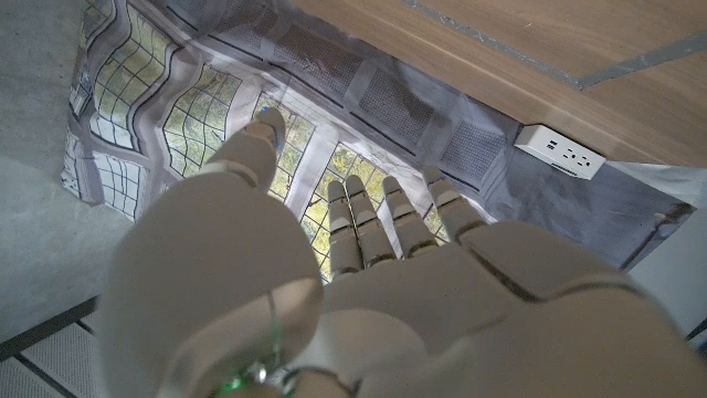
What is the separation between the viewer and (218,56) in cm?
66.9

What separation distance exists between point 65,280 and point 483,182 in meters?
1.75

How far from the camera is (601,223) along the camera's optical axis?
1.794ft

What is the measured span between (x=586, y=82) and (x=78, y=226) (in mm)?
1663

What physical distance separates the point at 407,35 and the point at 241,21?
454mm

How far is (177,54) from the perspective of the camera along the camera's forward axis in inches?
27.38

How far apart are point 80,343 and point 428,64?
174.7 cm

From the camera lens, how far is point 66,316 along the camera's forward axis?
118.6cm

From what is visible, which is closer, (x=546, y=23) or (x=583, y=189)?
(x=546, y=23)

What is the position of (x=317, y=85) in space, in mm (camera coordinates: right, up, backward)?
(-73, 266, -595)

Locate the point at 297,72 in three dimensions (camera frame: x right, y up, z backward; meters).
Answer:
(-0.122, 0.297, -0.598)

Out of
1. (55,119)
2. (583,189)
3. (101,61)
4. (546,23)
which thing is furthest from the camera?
(55,119)

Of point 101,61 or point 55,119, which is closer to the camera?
point 101,61

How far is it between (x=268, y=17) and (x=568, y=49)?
63.5 cm

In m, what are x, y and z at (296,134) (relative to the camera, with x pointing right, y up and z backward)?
(-0.129, 0.164, -0.617)

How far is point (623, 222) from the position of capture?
1.722 feet

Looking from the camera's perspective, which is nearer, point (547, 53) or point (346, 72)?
point (547, 53)

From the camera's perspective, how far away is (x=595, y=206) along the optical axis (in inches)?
21.73

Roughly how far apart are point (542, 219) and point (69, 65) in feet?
4.79

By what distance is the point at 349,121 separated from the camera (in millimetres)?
594

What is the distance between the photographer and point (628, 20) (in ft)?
0.64

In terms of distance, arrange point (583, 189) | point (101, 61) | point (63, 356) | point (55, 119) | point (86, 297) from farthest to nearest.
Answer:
point (86, 297) > point (63, 356) > point (55, 119) > point (101, 61) > point (583, 189)

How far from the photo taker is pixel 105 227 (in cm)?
118.2
